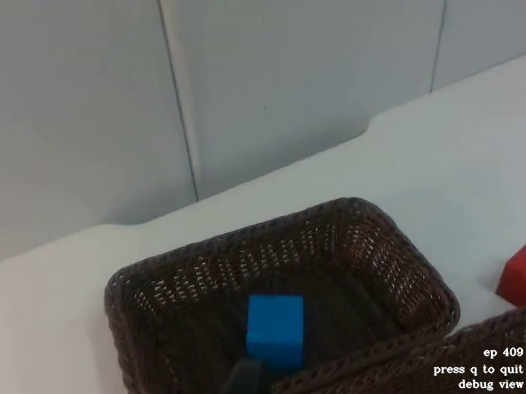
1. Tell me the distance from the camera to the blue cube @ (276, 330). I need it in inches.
Estimated at 19.9 inches.
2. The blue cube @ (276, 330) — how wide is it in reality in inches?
My estimate is 1.9 inches.
